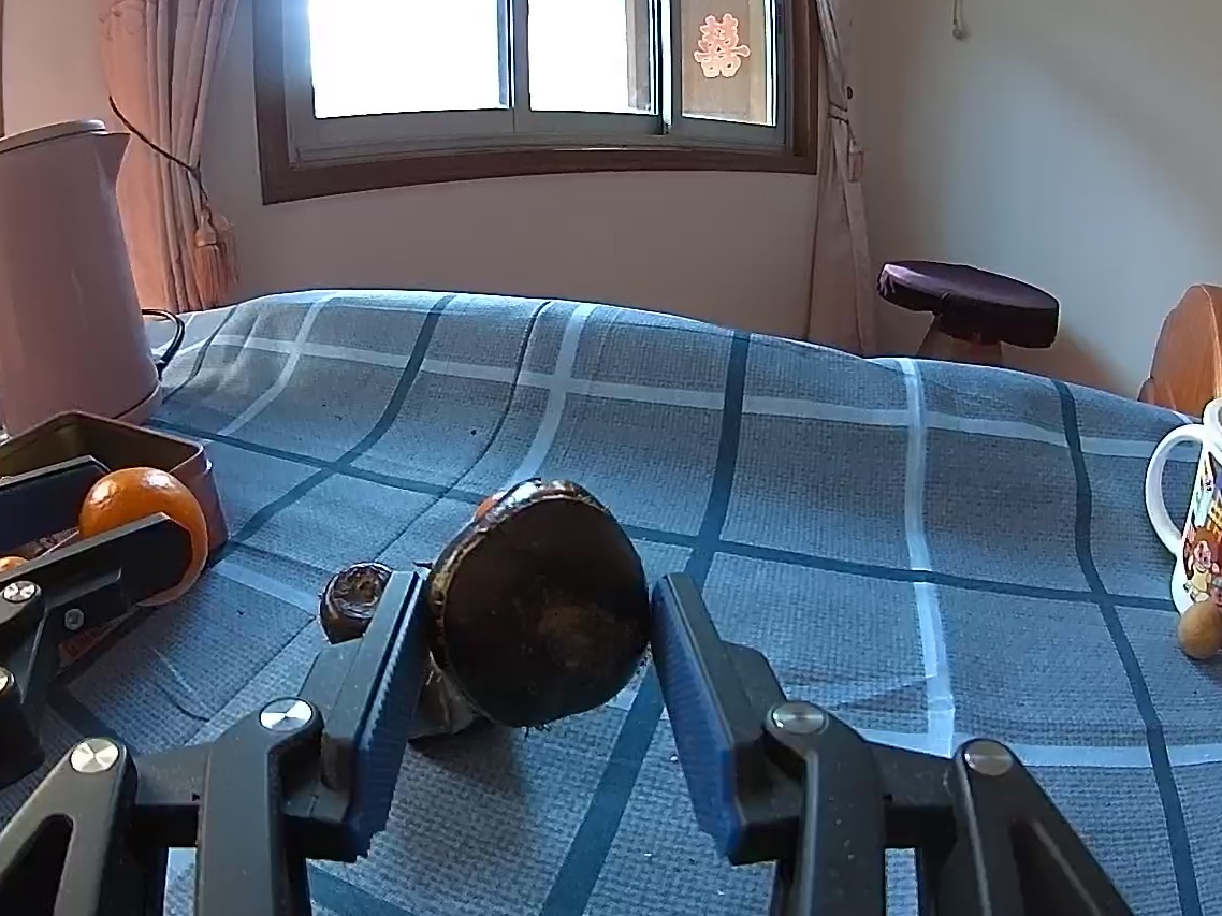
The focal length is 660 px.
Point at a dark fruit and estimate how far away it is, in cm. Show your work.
Location: (540, 604)
Endpoints: (457, 691), (622, 526)
Span in the image = sqrt((622 - 457)^2 + (691 - 526)^2) = 233 px
Real span: about 4.2 cm
Distance from the camera = focal length * real span / span in the image = 660 * 4.2 / 233 = 11.9 cm
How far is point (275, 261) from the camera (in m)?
1.170
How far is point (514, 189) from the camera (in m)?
1.433
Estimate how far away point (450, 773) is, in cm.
18.2
